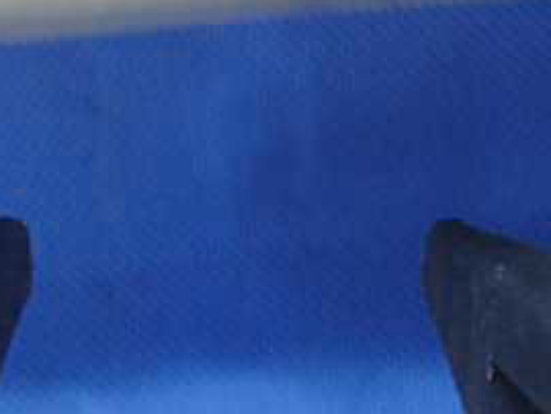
pixel column 150, row 210 depth: 19.6 cm.
pixel column 506, row 113 depth: 19.7 cm.
pixel column 107, row 74 depth: 19.3 cm.
pixel column 70, row 158 depth: 19.5 cm.
pixel column 545, row 208 depth: 19.8 cm.
pixel column 78, row 230 depth: 19.6 cm.
sensor-to-pixel column 320, row 177 distance: 19.6 cm.
